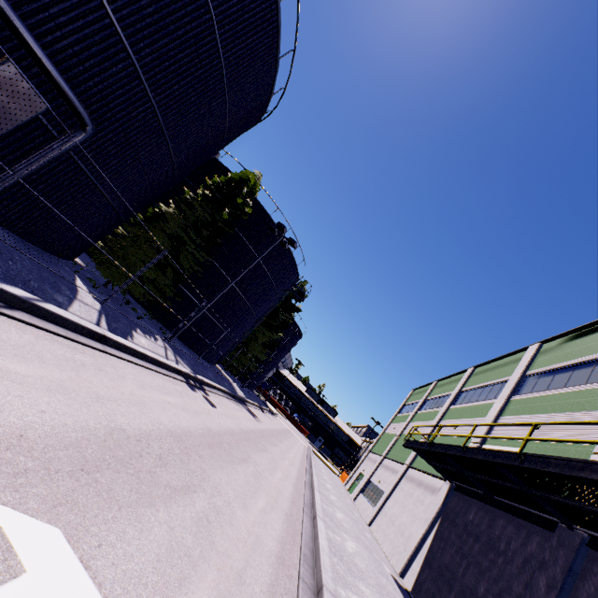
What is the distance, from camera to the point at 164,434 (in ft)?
20.7

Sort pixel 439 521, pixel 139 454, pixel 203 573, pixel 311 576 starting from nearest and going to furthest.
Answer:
pixel 203 573, pixel 139 454, pixel 311 576, pixel 439 521

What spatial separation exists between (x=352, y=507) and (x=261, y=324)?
22.9 meters

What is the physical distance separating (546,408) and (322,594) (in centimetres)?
1368

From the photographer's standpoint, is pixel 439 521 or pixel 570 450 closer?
pixel 570 450

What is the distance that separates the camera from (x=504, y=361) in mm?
21516

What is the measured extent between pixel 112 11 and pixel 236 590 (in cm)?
1279

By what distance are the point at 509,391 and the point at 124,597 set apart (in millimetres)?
20110

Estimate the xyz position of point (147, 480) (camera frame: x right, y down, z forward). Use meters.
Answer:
(-2.24, 2.68, 4.40)

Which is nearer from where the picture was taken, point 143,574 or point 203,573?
point 143,574

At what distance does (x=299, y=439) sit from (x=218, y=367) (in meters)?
21.2

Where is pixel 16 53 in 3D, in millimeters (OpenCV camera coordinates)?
(-6702, -5816, 7090)

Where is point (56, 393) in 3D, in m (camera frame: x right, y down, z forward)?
(-3.55, 1.39, 4.38)

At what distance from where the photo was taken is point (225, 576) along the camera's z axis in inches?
159

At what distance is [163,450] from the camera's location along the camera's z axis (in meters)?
5.62

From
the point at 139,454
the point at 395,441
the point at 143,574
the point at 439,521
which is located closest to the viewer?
the point at 143,574

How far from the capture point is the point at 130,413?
229 inches

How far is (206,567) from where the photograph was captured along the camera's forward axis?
3867mm

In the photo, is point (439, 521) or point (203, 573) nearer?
point (203, 573)

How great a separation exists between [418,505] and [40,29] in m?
25.0

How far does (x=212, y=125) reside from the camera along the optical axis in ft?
42.8

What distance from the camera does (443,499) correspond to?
15266mm

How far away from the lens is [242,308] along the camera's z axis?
26.6 meters
